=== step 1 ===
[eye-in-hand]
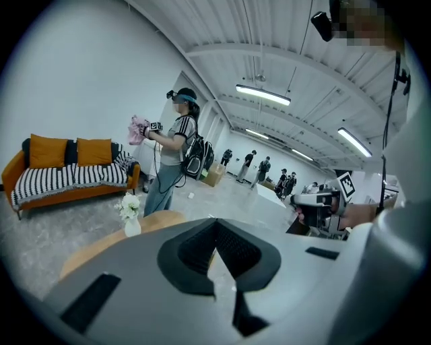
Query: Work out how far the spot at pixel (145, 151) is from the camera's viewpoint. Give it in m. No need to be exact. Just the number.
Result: 1.7
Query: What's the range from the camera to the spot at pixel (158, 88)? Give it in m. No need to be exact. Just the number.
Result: 1.4
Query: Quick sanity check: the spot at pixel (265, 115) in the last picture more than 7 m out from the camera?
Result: No.
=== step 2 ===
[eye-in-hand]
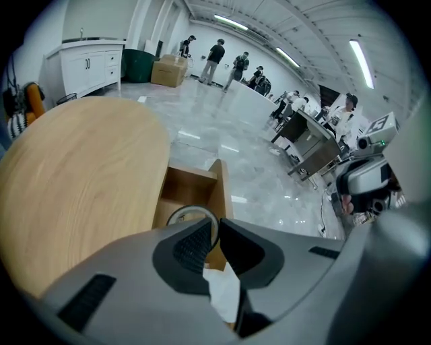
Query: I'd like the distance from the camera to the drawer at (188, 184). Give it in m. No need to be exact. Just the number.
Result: 0.2
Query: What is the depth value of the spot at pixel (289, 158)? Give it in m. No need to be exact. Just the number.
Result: 1.6
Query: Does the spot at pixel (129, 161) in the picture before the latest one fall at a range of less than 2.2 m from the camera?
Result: Yes.
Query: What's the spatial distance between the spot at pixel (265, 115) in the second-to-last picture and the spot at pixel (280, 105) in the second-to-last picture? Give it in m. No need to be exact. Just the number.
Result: 1.0
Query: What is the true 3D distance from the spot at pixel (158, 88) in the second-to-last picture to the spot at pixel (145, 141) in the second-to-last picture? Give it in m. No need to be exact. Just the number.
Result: 1.0
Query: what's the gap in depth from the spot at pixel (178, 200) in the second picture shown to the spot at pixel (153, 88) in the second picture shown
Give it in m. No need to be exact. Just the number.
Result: 1.2
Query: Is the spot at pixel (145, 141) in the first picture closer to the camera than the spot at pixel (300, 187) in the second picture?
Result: No.
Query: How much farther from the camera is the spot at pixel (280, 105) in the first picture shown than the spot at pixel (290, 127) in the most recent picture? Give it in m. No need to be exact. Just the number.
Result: 0.8
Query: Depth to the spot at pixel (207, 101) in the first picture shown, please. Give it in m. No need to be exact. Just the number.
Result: 3.1
